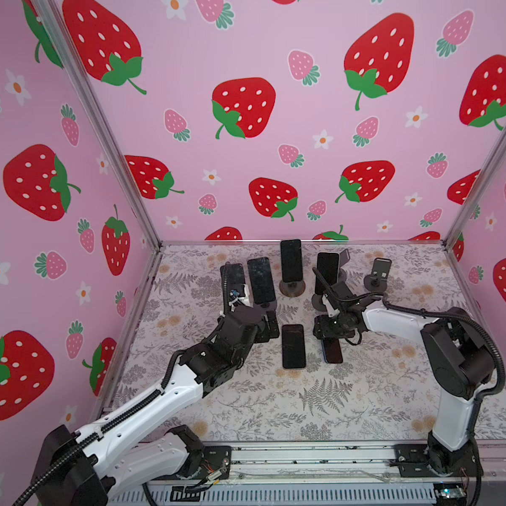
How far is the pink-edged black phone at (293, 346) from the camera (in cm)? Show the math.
Edges: (293, 323), (293, 368)
True size ≈ 14.1 cm
Size in pixels = 368 - 323 = 45 px
Focal length ≈ 310 px
Distance from the camera = focal length · true size / size in pixels = 310 · 14.1 / 45 = 97.1 cm
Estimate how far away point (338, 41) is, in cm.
76.5
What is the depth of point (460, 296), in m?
1.082
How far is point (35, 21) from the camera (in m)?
0.680
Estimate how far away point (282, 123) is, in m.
0.917
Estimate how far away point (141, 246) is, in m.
1.174
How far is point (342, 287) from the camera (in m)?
0.795
